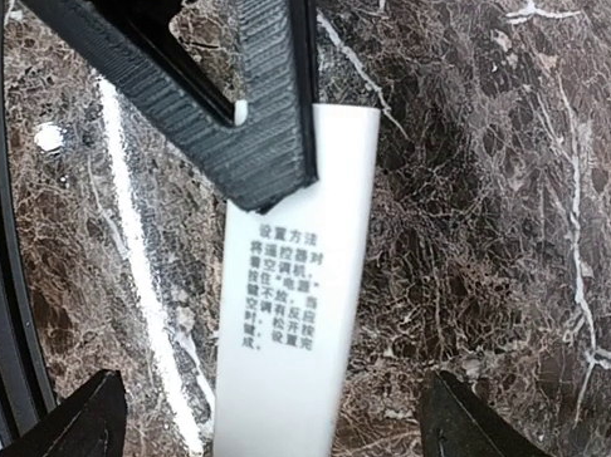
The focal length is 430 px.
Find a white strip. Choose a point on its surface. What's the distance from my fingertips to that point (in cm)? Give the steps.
Where the fingertips would meet: pixel (274, 397), depth ≈ 9.4 cm
White strip: pixel (292, 259), depth ≈ 8.0 cm
Ahead = object depth − fingertip depth = 8.0 − 9.4 = -1.4 cm
Right of the fingertips ≈ 0.3 cm
Down from the fingertips ≈ -3.7 cm
Straight-line distance = √(ahead² + right² + down²) = √((-1.4)² + 0.3² + (-3.7)²) = 4.0 cm
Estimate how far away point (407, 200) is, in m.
0.229
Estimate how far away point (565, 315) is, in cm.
21.2
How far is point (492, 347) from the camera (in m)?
0.213
